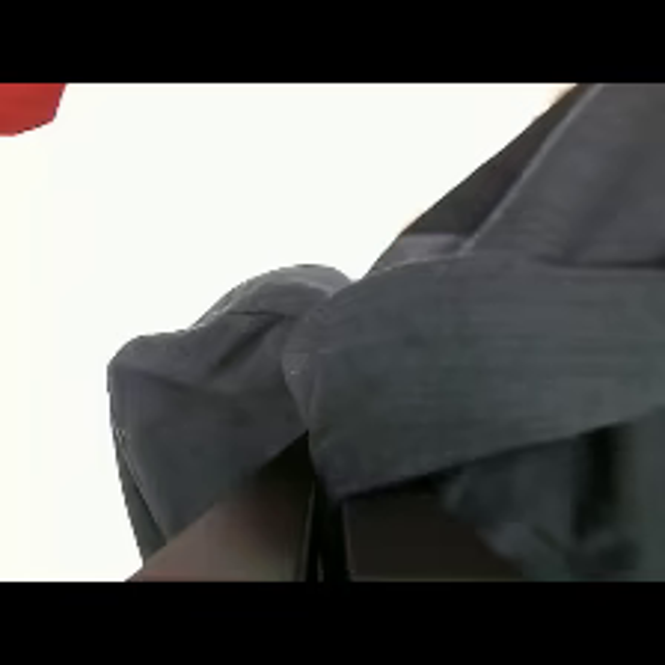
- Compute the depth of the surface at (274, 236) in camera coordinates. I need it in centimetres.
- 31.9 cm
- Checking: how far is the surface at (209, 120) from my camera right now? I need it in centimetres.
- 31.1 cm
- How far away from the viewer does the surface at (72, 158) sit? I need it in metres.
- 0.321 m
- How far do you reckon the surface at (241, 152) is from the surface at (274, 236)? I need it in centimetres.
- 3.9 cm
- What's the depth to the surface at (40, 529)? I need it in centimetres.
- 35.8 cm
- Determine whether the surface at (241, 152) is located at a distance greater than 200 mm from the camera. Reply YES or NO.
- YES
